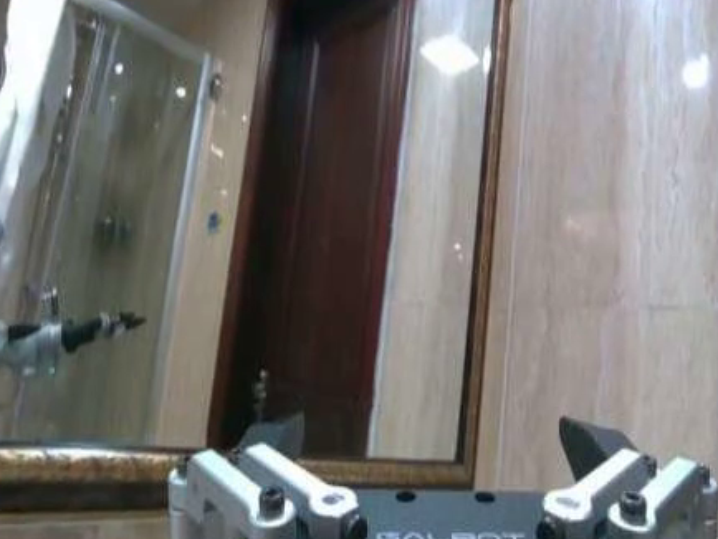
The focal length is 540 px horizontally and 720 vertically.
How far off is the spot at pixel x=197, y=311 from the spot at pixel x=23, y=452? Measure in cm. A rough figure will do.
144
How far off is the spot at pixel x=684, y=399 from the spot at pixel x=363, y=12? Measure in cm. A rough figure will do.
118
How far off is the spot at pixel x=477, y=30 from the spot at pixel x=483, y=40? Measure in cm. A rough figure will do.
3
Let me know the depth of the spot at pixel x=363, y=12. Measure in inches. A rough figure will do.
62
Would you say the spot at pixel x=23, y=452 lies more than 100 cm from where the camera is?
No
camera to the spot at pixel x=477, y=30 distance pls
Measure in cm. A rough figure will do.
109
